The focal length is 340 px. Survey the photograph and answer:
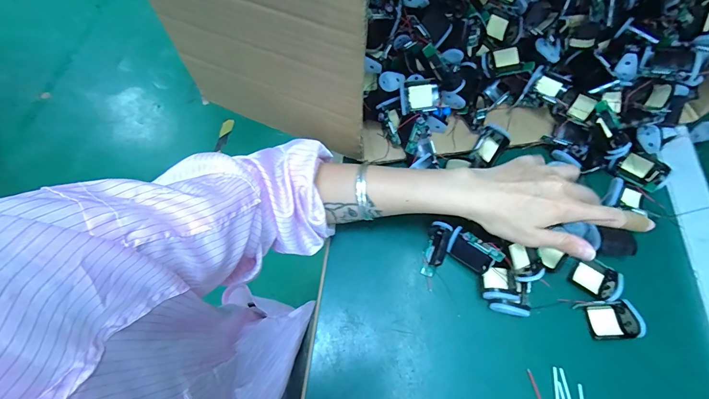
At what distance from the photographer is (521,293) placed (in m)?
0.346

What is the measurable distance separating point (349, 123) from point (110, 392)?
0.910 ft

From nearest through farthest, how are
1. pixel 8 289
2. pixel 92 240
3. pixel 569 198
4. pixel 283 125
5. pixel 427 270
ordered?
pixel 8 289, pixel 92 240, pixel 569 198, pixel 427 270, pixel 283 125

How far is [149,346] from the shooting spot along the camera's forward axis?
0.227m

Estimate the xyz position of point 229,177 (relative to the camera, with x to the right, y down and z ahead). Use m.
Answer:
(-0.106, -0.019, 0.292)

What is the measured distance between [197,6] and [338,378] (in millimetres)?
367

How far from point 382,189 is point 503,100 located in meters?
0.229

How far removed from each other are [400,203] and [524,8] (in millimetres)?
290

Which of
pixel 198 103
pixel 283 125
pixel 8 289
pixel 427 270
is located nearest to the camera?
pixel 8 289

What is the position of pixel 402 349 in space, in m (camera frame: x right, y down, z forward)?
(0.048, 0.149, 0.341)

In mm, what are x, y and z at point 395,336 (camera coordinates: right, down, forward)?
(42, 139, 348)

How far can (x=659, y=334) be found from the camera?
1.112 ft

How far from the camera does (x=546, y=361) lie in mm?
336

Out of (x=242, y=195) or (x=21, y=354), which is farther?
(x=242, y=195)

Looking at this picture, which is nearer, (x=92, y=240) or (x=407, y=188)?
(x=92, y=240)

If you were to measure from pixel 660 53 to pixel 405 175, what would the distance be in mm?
334

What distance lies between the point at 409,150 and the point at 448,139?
0.204ft

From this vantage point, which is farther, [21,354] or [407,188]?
[407,188]

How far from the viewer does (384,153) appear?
0.415 m

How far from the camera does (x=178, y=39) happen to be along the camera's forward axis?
360mm

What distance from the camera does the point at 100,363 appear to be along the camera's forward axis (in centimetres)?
17.5

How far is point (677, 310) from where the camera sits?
0.349 m

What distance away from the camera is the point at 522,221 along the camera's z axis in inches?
12.39
